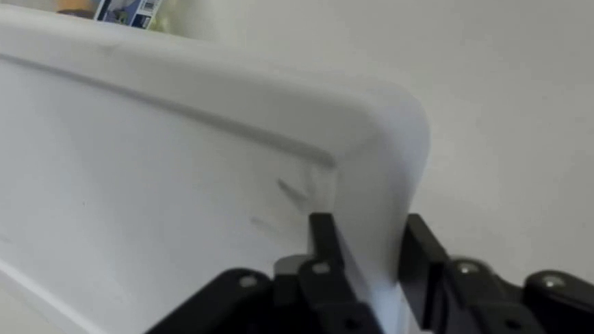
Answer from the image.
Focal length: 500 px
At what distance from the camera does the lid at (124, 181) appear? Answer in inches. 8.3 inches.
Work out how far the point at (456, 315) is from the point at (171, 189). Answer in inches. 4.9 inches.
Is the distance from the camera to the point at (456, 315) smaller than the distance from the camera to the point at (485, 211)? Yes.
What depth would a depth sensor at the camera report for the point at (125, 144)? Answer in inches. 8.0 inches.
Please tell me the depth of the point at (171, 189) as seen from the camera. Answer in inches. 7.8 inches.
